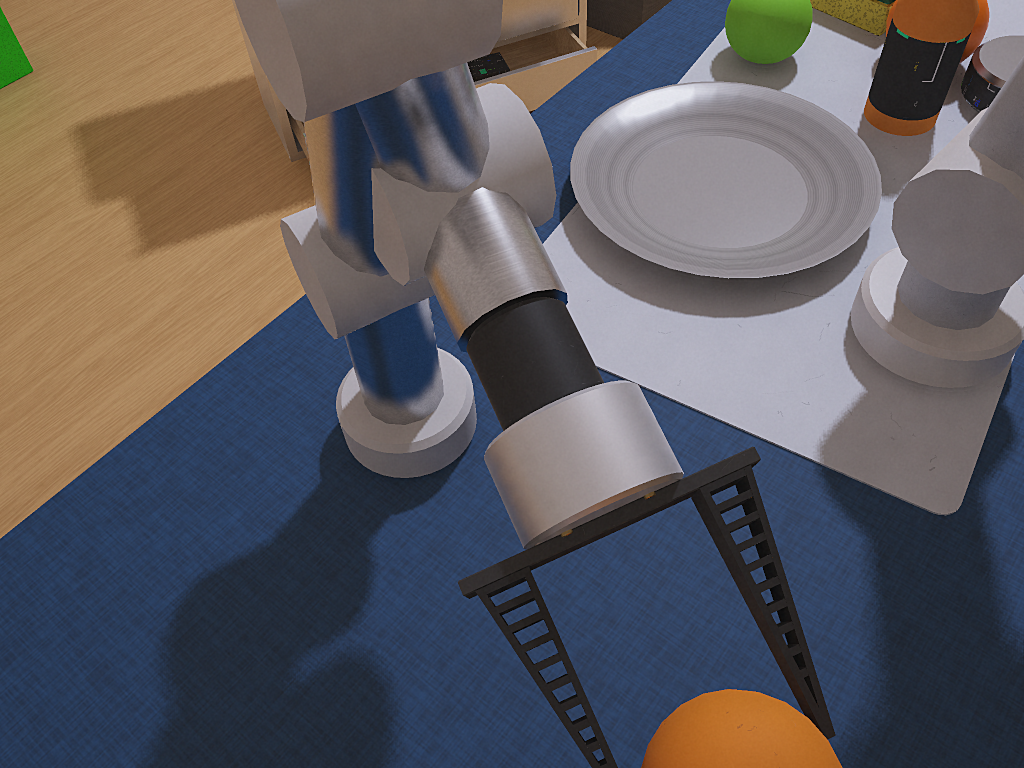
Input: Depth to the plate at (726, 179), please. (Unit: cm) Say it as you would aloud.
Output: Seventy centimetres.
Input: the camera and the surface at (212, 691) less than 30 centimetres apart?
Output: Nope.
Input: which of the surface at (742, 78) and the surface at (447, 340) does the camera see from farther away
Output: The surface at (742, 78).
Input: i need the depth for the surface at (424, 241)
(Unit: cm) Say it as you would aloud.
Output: Thirty-five centimetres.
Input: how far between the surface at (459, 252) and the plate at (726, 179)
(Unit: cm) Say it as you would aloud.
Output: Forty-one centimetres.
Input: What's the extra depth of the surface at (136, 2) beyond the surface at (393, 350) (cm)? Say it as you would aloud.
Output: One hundred seventy-one centimetres.
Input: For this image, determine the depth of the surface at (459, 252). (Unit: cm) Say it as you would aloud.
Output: Thirty-five centimetres.
